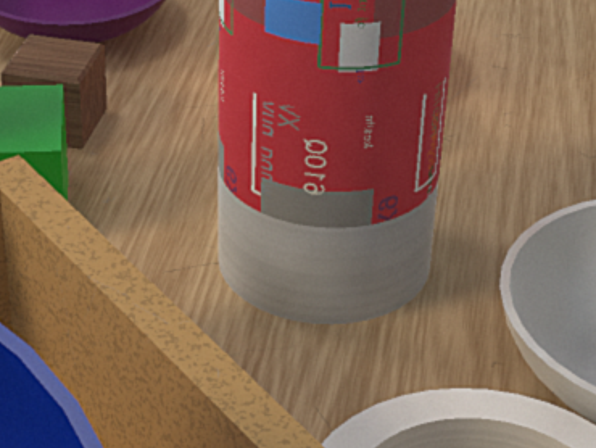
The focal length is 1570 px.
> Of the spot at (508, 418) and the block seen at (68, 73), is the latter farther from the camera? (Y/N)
Y
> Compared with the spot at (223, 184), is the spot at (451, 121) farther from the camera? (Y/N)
Y
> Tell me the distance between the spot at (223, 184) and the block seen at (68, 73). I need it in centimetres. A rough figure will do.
11 cm
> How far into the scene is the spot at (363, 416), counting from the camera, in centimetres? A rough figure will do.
46 cm
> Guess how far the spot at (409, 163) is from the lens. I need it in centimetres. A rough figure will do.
51 cm
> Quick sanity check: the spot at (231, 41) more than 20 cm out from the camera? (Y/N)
Y
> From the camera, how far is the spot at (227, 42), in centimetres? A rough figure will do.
50 cm
